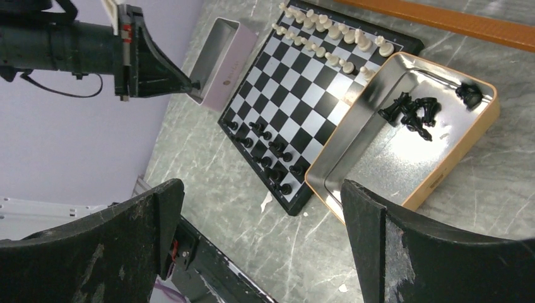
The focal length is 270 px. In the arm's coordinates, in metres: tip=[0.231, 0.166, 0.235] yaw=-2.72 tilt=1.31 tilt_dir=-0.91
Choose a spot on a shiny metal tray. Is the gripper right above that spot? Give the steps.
Shiny metal tray: at (378, 154)
Where the gripper would land: (401, 217)
Gap right in the image ≈ -0.015 m
Gap up in the image ≈ 0.078 m
Image right, in the arm's axes = (cos(yaw), sin(yaw)) = (cos(-2.72), sin(-2.72)) = (-0.912, -0.409)
Image up, in the arm's axes = (-sin(yaw), cos(yaw)) = (0.409, -0.912)
Move = gap right × image right + gap up × image up = -0.015 × (-0.912, -0.409) + 0.078 × (0.409, -0.912) = (0.046, -0.065) m
New position = tip + move = (0.231, 0.166) + (0.046, -0.065) = (0.277, 0.101) m
Distance to move = √(0.046² + (-0.065)²) = 0.080 m
Lined up (within 0.02 m)? 0.080 ≥ 0.02, so no
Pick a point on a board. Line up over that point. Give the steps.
Board: at (296, 94)
Where the gripper would land: (401, 217)
Gap right in the image ≈ -0.126 m
Gap up in the image ≈ 0.202 m
Image right, in the arm's axes = (cos(yaw), sin(yaw)) = (cos(-2.72), sin(-2.72)) = (-0.912, -0.409)
Image up, in the arm's axes = (-sin(yaw), cos(yaw)) = (0.409, -0.912)
Move = gap right × image right + gap up × image up = -0.126 × (-0.912, -0.409) + 0.202 × (0.409, -0.912) = (0.198, -0.133) m
New position = tip + move = (0.231, 0.166) + (0.198, -0.133) = (0.429, 0.033) m
Distance to move = √(0.198² + (-0.133)²) = 0.239 m
Lined up before moving (within 0.02 m)? 0.239 ≥ 0.02, so no
